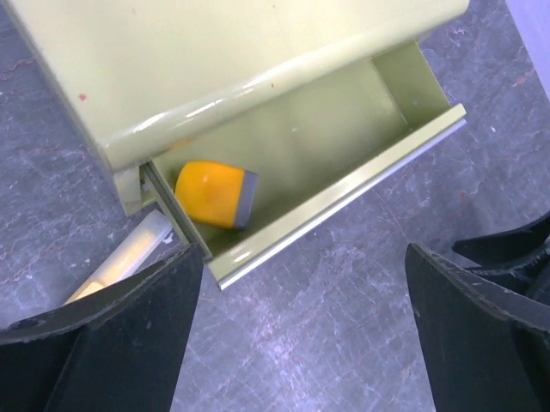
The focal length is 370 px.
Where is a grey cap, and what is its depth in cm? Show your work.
Position in the image: (245, 200)
Edge pixels: (240, 228), (251, 172)
Span in pixels = sqrt((251 - 240)^2 + (228 - 172)^2) = 57 px
True span: about 4.0 cm
Distance from the camera = focal length * true span / span in pixels = 370 * 4.0 / 57 = 26.0 cm
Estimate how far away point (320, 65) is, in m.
0.216
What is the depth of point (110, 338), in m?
0.080
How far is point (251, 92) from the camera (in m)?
0.194
